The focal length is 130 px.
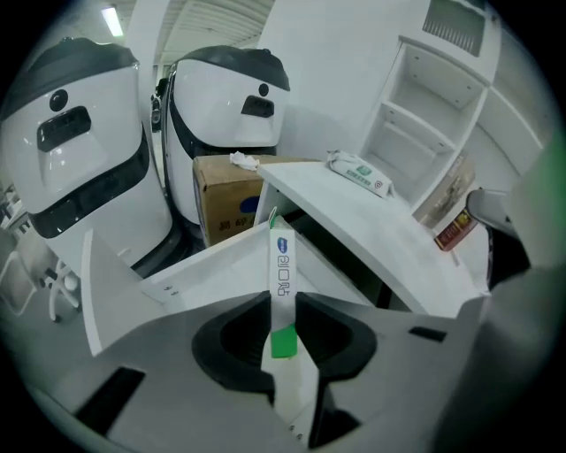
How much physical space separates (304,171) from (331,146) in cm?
57.4

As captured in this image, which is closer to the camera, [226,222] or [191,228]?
[226,222]

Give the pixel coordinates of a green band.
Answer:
(284,342)

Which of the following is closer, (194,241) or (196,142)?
(196,142)

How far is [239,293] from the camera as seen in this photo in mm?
242

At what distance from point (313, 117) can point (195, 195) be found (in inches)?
29.47

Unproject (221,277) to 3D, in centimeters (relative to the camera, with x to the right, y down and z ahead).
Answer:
(-12.4, 10.7, 25.2)

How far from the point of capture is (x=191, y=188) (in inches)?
21.18

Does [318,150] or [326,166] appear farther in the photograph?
[318,150]

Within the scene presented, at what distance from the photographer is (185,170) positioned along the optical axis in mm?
486

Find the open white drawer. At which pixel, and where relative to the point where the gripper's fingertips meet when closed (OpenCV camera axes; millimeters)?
(199, 275), offset (-158, 38, 104)

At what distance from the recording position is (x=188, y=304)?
197 mm

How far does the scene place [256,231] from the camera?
265mm

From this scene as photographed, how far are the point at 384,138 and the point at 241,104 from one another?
611 mm

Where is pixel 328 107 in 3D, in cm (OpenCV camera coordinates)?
(25.3, -64.0, 56.0)

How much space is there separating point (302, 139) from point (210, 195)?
0.715 m

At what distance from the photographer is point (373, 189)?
0.293 m

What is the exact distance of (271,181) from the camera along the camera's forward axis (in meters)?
0.195

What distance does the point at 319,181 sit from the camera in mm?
229
